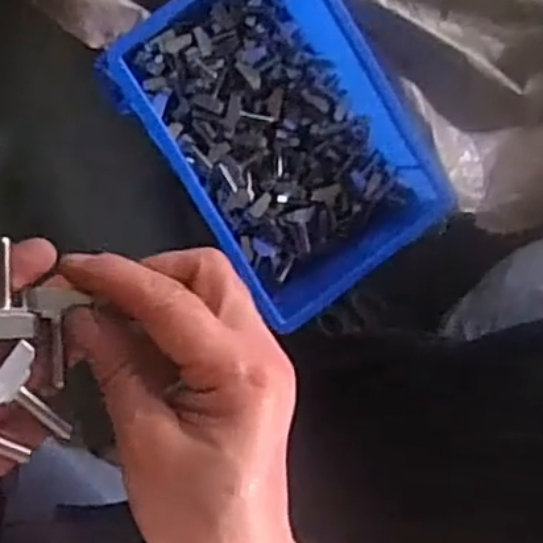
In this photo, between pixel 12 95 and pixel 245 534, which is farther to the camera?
pixel 12 95

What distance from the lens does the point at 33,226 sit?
64.9cm

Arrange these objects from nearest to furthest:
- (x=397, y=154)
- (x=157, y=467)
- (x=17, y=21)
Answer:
(x=157, y=467) → (x=17, y=21) → (x=397, y=154)

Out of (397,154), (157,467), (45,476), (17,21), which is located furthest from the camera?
(397,154)

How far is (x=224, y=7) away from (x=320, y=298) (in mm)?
237

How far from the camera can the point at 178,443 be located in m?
0.258

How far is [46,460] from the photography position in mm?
379

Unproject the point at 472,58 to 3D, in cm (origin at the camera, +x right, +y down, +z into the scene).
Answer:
(16.5, -17.7, 68.0)

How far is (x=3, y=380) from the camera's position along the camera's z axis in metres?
0.268

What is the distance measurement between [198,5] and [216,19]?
1.8cm

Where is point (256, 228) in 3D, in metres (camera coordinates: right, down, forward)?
(-0.012, -0.034, 0.641)

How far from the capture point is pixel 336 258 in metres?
0.652

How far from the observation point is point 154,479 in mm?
262

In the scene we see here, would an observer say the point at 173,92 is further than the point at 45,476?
Yes

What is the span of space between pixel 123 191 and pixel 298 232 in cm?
14.8

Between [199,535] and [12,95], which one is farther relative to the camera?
[12,95]

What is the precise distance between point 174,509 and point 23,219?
0.437 meters

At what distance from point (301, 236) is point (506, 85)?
209mm

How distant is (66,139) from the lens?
63.6 cm

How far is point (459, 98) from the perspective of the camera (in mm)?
699

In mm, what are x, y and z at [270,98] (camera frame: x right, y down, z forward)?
(-1, -135, 627)

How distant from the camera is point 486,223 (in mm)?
674

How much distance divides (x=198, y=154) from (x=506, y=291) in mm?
257
